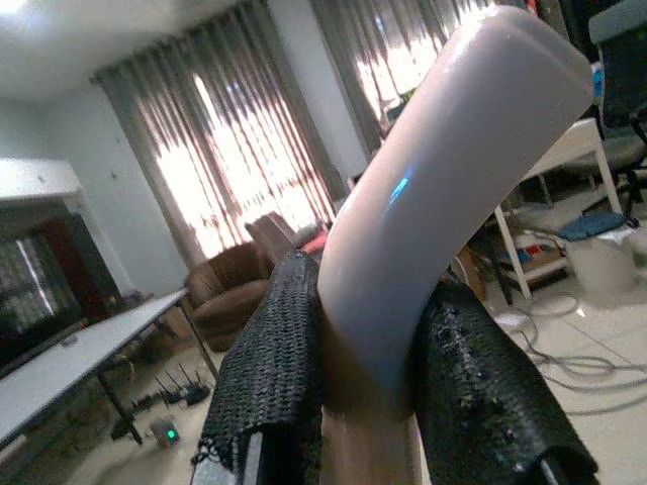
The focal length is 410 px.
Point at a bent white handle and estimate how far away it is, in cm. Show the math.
Position in the image: (506, 85)
Endpoints: (343, 344), (547, 28)
Apparent size = √((547 − 343)² + (344 − 28)²) = 376 px
Real size ≈ 6.6 cm
Depth = focal length × real size / apparent size = 410 × 6.6 / 376 = 7.2 cm
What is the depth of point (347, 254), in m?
0.076
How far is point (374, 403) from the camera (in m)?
0.078
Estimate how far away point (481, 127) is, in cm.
6.9
